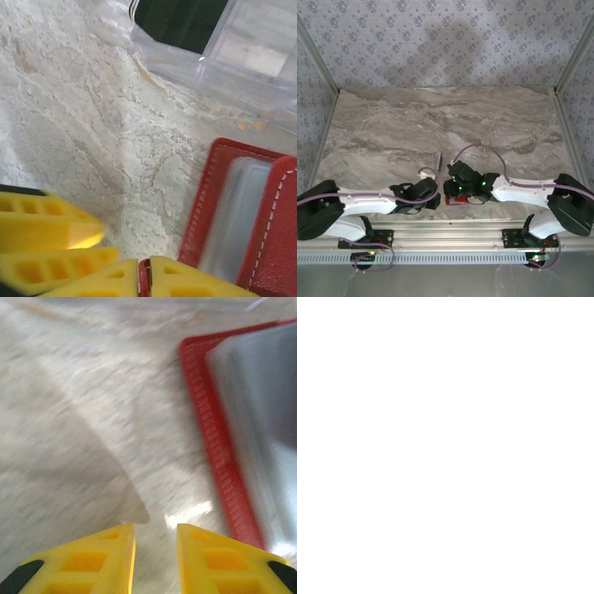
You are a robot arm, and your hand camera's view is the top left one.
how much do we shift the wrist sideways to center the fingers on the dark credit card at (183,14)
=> Right by 2.1 cm
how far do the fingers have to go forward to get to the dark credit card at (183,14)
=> Roughly 9.4 cm
